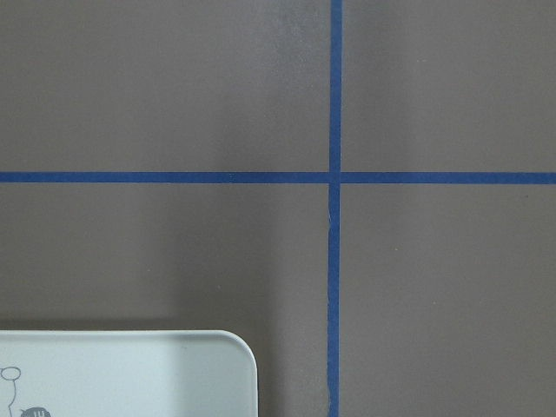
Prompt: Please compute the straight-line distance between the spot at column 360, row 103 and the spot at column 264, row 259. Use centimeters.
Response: Around 16cm.

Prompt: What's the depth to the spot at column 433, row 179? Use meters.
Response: The camera is 0.35m from the spot at column 433, row 179.

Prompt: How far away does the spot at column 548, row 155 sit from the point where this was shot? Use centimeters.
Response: 35cm, roughly.

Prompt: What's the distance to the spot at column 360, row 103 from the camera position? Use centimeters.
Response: About 36cm.

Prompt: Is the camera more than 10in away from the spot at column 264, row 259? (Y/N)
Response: Y

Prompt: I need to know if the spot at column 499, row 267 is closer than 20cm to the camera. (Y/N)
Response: N

